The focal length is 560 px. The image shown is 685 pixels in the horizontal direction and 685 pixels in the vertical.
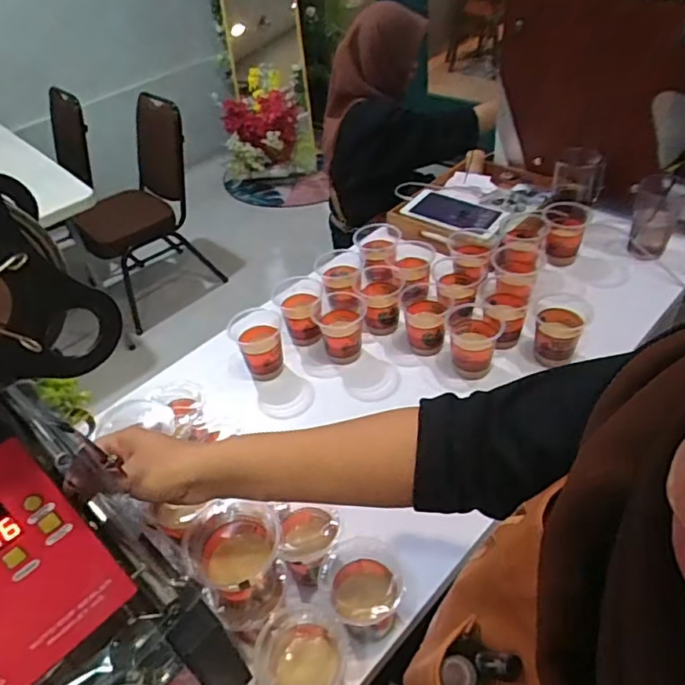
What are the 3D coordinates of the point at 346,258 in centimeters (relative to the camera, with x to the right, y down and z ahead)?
(0.7, -16.1, 107.4)

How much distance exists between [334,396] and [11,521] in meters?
0.58

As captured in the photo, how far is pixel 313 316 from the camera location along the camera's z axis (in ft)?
3.03

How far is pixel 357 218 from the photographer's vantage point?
1697 millimetres

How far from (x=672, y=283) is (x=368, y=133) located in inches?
32.96

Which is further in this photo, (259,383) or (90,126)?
(90,126)

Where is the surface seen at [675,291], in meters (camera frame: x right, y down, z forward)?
(0.605, -0.094, 1.025)

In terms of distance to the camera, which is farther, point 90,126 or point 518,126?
point 90,126

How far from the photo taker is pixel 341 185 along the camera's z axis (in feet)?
5.31

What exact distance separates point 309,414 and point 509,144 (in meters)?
0.89

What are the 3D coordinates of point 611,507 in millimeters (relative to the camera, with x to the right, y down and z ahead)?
(94, 58, 196)

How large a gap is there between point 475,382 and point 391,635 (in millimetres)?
408

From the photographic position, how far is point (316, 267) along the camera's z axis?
1.12m

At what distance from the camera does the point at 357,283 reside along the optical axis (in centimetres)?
99.1

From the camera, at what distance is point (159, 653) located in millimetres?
480

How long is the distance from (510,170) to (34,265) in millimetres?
1205

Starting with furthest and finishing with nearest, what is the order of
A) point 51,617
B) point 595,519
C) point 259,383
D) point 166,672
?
point 259,383, point 166,672, point 51,617, point 595,519

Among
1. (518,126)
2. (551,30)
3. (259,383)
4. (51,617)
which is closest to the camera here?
(51,617)

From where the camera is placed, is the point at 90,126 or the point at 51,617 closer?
the point at 51,617

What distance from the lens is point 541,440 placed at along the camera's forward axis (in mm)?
405

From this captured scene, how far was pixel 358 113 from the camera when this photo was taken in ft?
4.71

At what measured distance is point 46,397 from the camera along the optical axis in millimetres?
756

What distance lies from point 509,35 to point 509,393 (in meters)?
1.01
